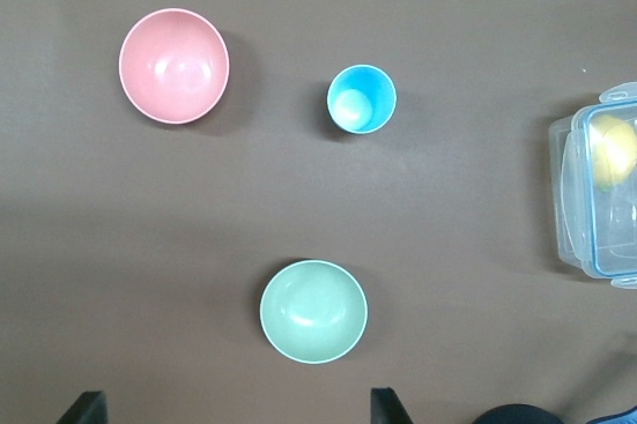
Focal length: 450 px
### Do you know how wide the green bowl at x=315, y=304 is?
A. 139 mm
B. 264 mm
A

### Camera-to-green bowl at x=315, y=304 range?
A. 612 mm
B. 1313 mm
A

